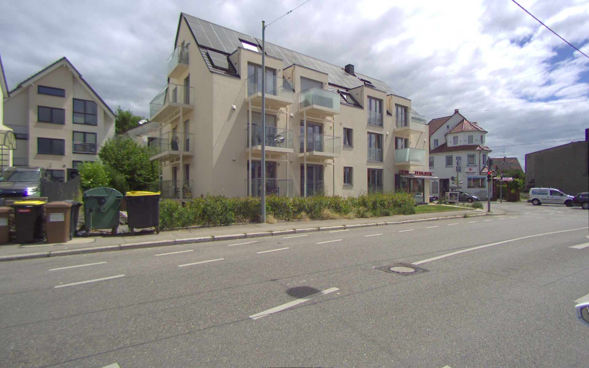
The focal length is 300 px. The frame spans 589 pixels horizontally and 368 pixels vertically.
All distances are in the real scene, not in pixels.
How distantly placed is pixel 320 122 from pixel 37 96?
25.6m

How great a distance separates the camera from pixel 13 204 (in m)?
7.73

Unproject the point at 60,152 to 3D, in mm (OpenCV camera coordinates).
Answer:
(-21781, -2982, 27854)

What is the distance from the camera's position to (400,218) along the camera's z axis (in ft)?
50.8

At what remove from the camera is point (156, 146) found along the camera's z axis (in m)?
28.0

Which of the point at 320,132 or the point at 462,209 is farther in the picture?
the point at 462,209

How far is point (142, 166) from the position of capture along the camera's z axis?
27.2 m

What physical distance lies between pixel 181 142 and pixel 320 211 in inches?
443

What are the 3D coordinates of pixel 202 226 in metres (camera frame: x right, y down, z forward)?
(-3.43, 1.40, 10.94)

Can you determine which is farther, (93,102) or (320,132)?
(93,102)

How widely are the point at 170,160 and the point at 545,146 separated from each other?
5762 centimetres

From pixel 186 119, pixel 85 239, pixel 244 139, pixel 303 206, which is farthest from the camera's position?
pixel 186 119

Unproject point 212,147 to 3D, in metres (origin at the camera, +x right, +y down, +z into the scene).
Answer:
(-4.49, -1.96, 16.09)

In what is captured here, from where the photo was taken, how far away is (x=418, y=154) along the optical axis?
2567 centimetres

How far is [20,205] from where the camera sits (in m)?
7.85

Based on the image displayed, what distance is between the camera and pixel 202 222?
11.3 m

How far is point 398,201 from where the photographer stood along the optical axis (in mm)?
18870

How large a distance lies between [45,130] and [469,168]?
172 ft

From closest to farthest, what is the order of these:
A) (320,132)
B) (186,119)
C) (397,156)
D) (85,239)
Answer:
(85,239) < (320,132) < (186,119) < (397,156)

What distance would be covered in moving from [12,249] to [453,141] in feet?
170

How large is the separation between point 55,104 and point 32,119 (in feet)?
7.38

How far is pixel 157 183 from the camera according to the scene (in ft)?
73.0

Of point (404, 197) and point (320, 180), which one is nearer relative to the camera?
point (404, 197)
